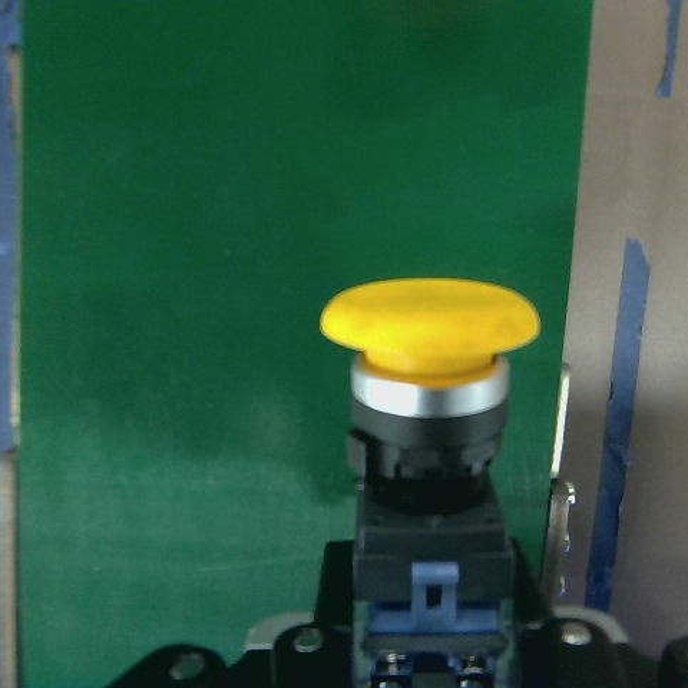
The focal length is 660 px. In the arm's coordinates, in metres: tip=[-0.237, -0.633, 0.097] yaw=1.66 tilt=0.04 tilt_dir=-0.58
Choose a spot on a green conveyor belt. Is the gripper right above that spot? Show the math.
Green conveyor belt: at (240, 161)
Spot straight below the gripper: (420, 584)
Offset right in the image ≈ -0.045 m
Offset up in the image ≈ 0.104 m
Image right, in the arm's axes = (cos(yaw), sin(yaw)) = (cos(1.66), sin(1.66)) = (-0.089, 0.996)
Image up, in the arm's axes = (-sin(yaw), cos(yaw)) = (-0.996, -0.089)
Move = offset right · image right + offset up · image up = -0.045 · (-0.089, 0.996) + 0.104 · (-0.996, -0.089) = (-0.100, -0.054) m
Goal = tip + move = (-0.237, -0.633) + (-0.100, -0.054) = (-0.337, -0.687) m
Length of the move = √((-0.100)² + (-0.054)²) = 0.114 m
Lined up (within 0.02 m)? 0.114 ≥ 0.02, so no
